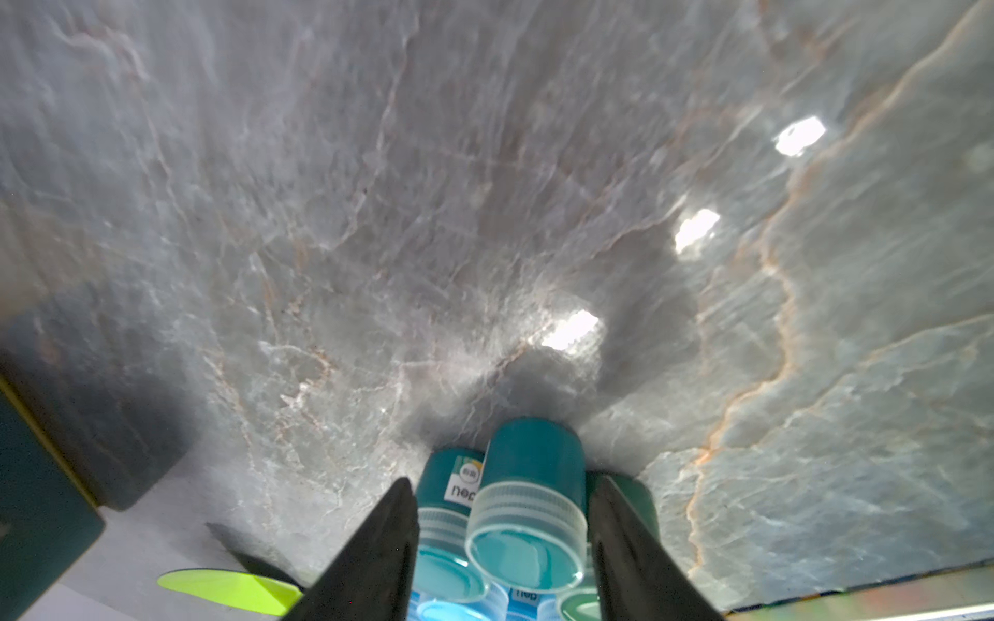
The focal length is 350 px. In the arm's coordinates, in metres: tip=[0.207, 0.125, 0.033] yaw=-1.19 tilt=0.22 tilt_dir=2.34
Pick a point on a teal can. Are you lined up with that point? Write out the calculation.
Teal can: pixel (530, 462)
Where the gripper would land: (500, 502)
Error right in the picture ~ 0.007 m
Error up in the picture ~ 0.004 m
Picture right, in the arm's axes = (cos(yaw), sin(yaw)) = (cos(-1.19), sin(-1.19)) = (0.372, -0.928)
Picture up, in the arm's axes = (-sin(yaw), cos(yaw)) = (0.928, 0.372)
Move = error right * picture right + error up * picture up = 0.007 * (0.372, -0.928) + 0.004 * (0.928, 0.372) = (0.006, -0.005) m
Target = tip + move = (0.207, 0.125) + (0.006, -0.005) = (0.213, 0.120) m
Length of the move = sqrt(0.006**2 + (-0.005)**2) = 0.008 m
Lined up (within 0.02 m)? 0.008 < 0.02, so yes
